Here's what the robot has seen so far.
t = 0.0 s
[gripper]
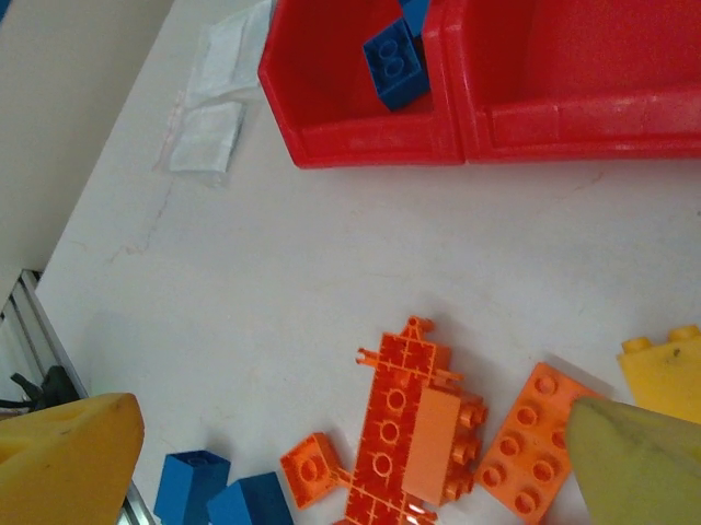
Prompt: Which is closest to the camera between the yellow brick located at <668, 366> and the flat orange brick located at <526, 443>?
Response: The yellow brick

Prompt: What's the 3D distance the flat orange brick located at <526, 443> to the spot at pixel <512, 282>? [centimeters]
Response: 7.6 centimeters

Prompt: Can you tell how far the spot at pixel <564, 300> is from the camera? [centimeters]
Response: 20.4 centimeters

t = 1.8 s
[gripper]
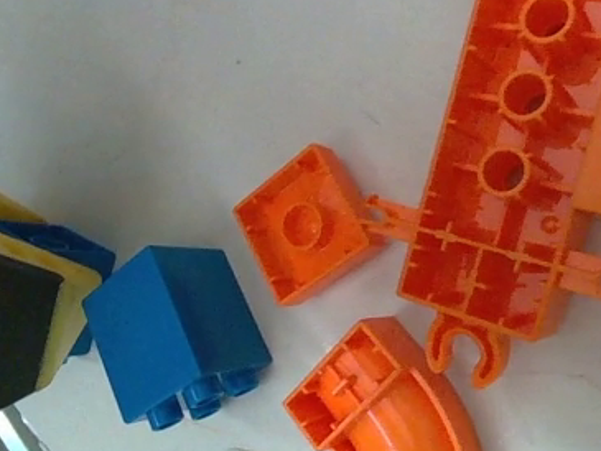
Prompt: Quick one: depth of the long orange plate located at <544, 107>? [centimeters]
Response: 12.7 centimeters

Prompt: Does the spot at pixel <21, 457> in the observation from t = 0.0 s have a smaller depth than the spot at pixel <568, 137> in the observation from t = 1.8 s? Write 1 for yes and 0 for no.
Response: 1

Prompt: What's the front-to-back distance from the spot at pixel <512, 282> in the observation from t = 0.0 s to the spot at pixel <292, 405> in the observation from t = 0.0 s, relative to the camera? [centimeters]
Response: 6.0 centimeters

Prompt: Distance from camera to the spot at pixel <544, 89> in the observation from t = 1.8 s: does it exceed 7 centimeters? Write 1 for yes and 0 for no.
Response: 1

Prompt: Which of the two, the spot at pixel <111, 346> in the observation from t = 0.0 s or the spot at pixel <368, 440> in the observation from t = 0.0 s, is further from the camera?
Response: The spot at pixel <111, 346> in the observation from t = 0.0 s

